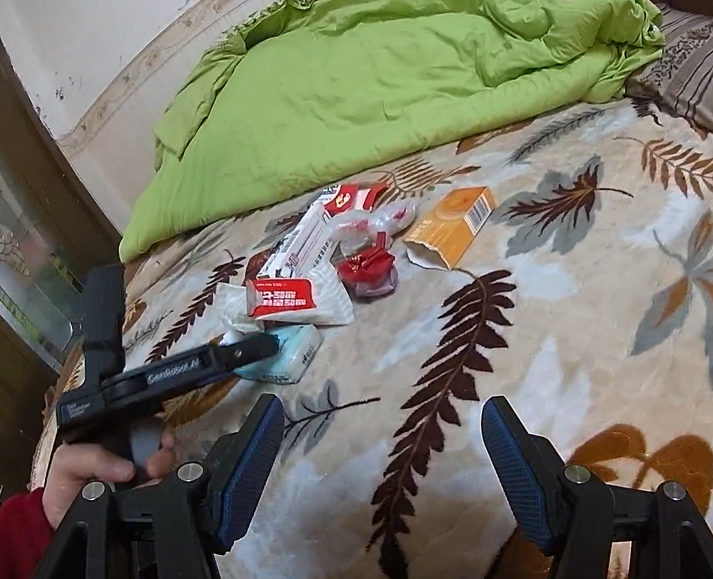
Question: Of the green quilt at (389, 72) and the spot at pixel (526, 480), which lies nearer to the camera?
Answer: The spot at pixel (526, 480).

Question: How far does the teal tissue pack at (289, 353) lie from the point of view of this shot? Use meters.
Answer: 0.283 meters.

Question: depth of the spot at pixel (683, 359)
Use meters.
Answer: 0.143 meters.

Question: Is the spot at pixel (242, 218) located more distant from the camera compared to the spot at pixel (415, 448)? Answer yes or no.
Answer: Yes.

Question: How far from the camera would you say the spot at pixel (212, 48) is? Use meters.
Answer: 0.684 meters.

